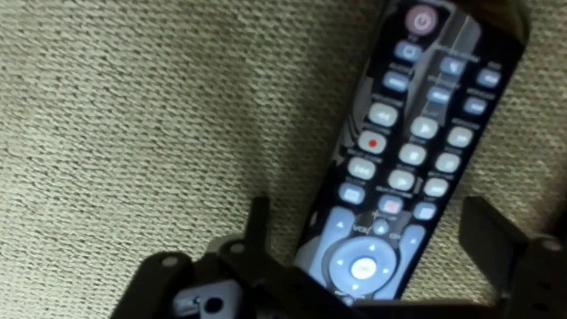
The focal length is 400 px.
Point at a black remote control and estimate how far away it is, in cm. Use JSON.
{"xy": [451, 38], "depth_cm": 11.9}
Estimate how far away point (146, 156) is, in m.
0.154
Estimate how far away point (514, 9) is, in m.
0.124
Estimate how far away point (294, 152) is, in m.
0.153
